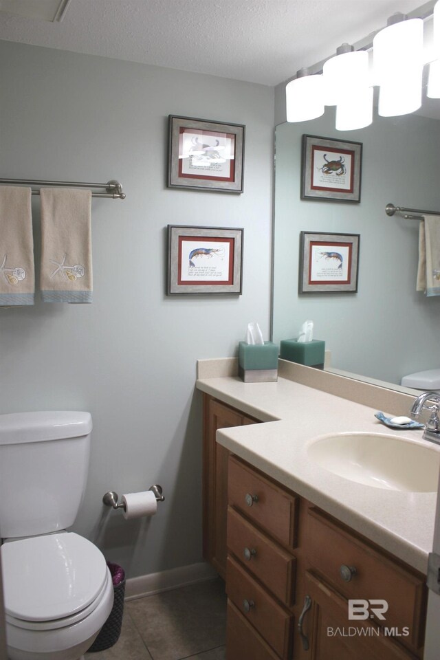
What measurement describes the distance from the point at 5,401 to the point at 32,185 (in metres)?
0.85

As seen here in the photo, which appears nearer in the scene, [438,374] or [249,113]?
[438,374]

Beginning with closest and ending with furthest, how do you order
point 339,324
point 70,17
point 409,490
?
1. point 409,490
2. point 70,17
3. point 339,324

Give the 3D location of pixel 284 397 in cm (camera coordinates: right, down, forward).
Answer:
(26, 26, 205)

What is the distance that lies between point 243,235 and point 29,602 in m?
1.65

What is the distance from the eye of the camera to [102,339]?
7.14ft

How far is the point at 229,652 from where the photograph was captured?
1720 mm

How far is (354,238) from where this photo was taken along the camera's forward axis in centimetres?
197

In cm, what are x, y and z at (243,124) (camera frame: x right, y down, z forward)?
(10, -93, 234)

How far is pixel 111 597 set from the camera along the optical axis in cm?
166

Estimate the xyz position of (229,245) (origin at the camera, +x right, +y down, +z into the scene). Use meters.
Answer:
(0.05, -0.38, 2.35)

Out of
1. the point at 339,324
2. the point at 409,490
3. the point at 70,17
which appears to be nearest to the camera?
the point at 409,490

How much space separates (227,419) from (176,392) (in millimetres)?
331

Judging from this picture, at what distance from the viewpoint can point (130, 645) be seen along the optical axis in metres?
2.01

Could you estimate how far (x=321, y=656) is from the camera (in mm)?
1251

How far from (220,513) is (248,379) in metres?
0.59

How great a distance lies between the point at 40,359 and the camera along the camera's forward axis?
2.08 metres

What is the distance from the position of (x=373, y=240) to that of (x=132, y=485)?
1.44m

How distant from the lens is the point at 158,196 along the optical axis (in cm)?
221

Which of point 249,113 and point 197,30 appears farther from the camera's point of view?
point 249,113

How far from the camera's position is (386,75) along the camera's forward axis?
1.67m

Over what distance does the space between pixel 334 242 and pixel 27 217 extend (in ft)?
3.88
